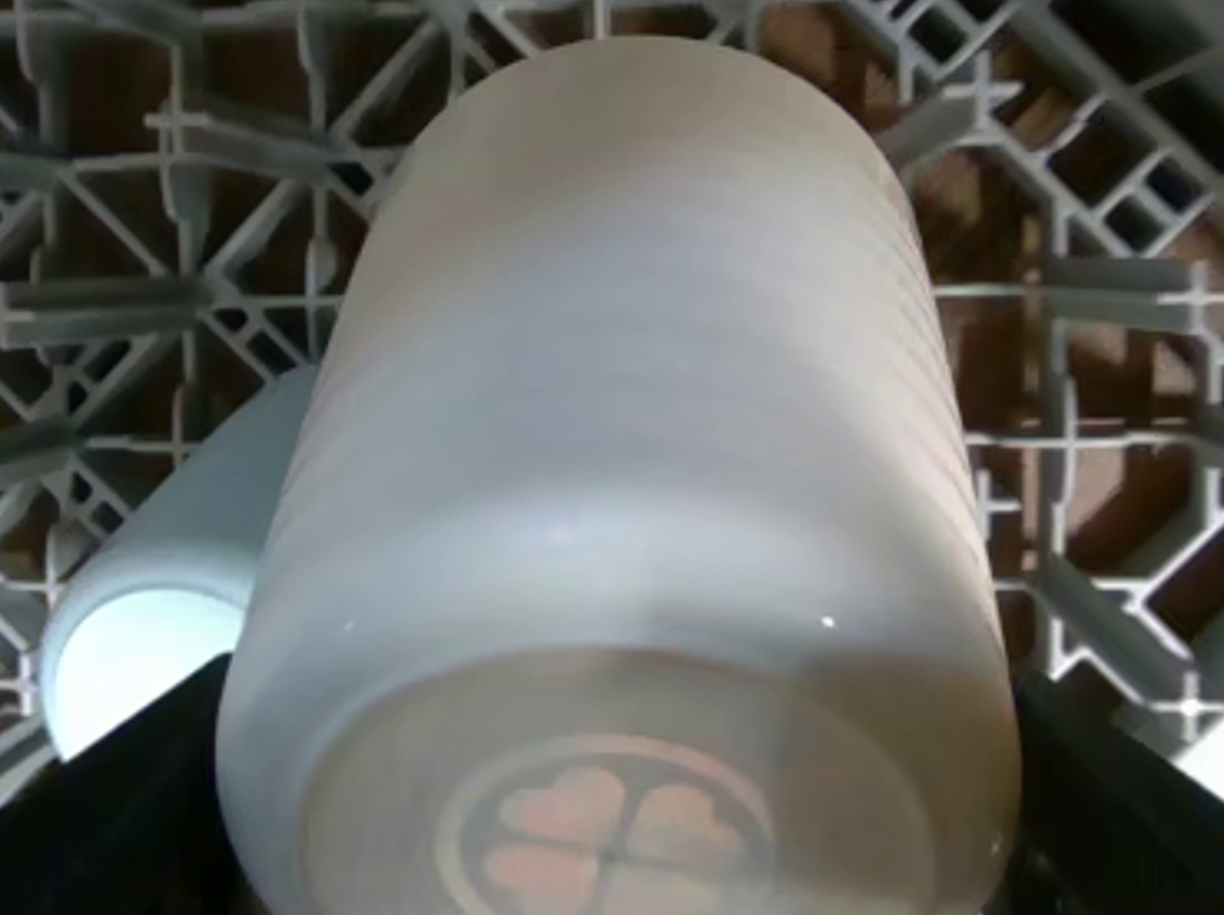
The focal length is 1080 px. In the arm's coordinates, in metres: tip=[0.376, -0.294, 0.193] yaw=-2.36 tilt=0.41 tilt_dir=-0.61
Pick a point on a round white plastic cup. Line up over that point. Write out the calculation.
Round white plastic cup: pixel (615, 694)
Where the gripper would land: (615, 716)
Error right in the image ≈ 0.002 m
Error up in the image ≈ 0.012 m
Image right, in the arm's axes = (cos(yaw), sin(yaw)) = (cos(-2.36), sin(-2.36)) = (-0.710, -0.704)
Image up, in the arm's axes = (-sin(yaw), cos(yaw)) = (0.704, -0.710)
Move = error right · image right + error up · image up = 0.002 · (-0.710, -0.704) + 0.012 · (0.704, -0.710) = (0.007, -0.010) m
Target = tip + move = (0.376, -0.294) + (0.007, -0.010) = (0.383, -0.304) m
Length of the move = √(0.007² + (-0.010)²) = 0.012 m
Lined up already (within 0.02 m)? 0.012 < 0.02, so yes
